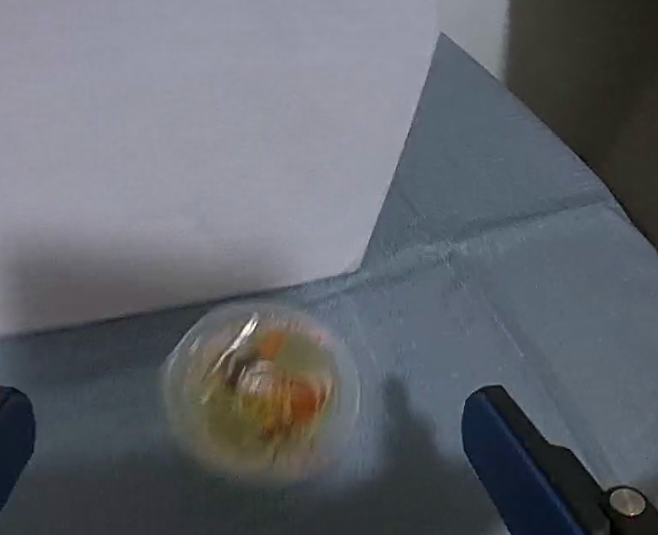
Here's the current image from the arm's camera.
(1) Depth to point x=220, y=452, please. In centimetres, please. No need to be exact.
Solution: 11
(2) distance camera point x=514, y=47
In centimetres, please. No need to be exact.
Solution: 68
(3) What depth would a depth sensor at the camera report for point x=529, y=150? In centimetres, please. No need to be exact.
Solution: 26
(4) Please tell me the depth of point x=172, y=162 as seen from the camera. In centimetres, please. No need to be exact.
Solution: 11
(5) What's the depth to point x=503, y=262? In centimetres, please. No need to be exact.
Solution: 21
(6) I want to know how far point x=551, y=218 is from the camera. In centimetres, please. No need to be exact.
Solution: 23
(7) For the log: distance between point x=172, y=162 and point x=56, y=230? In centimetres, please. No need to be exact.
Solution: 3
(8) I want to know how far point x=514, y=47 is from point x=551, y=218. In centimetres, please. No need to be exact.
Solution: 56
